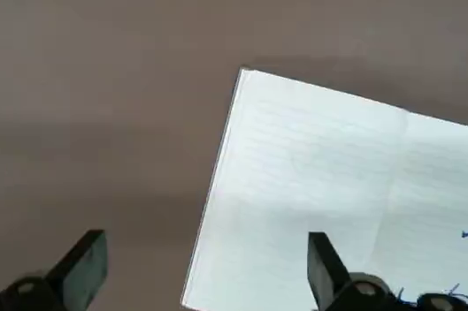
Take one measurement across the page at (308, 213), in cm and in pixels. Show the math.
Actual size ≈ 14.2 cm
Edges: (210, 188), (377, 231)
Size in pixels = √((377 − 210)² + (231 − 188)²) = 172 px
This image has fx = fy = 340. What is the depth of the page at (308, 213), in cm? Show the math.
Distance = focal length × actual size ÷ size in pixels = 340 × 14.2 ÷ 172 = 28.1 cm
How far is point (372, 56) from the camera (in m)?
0.279
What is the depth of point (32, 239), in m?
0.296
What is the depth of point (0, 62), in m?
0.285
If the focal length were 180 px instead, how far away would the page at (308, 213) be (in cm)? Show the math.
Distance = focal length × actual size ÷ size in pixels = 180 × 14.2 ÷ 172 = 14.9 cm
